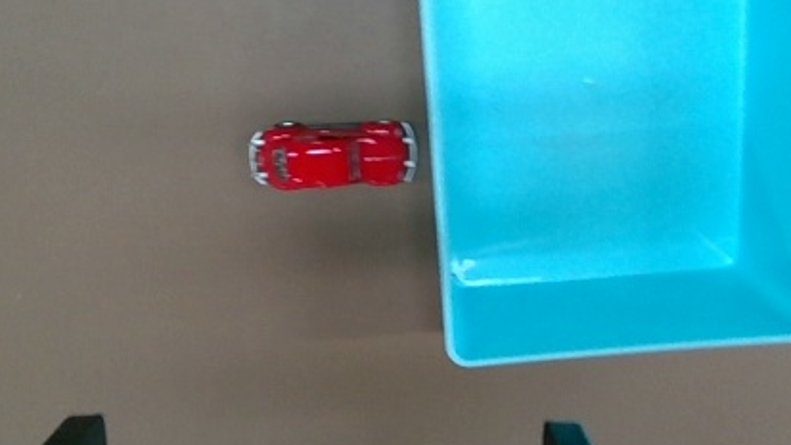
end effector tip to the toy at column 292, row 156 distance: 35.5 centimeters
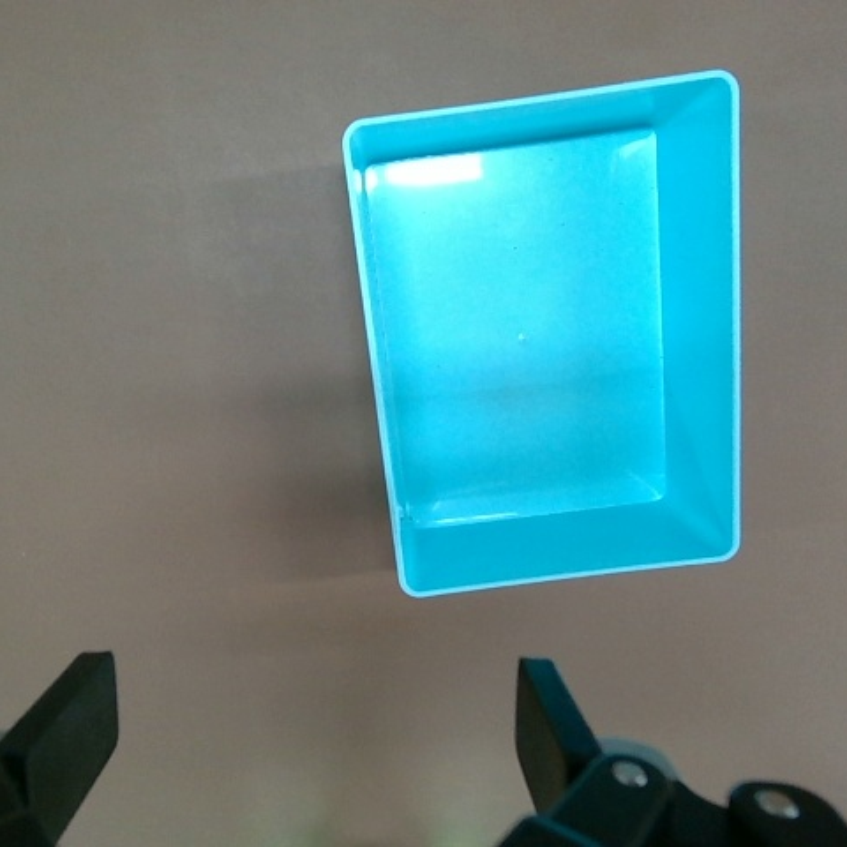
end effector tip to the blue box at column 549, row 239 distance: 43.4 centimeters
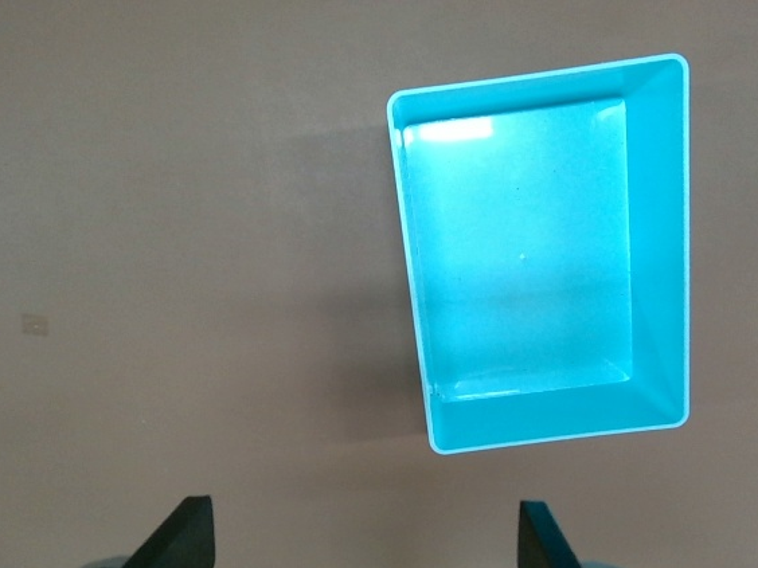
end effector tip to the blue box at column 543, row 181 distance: 43.4 centimeters
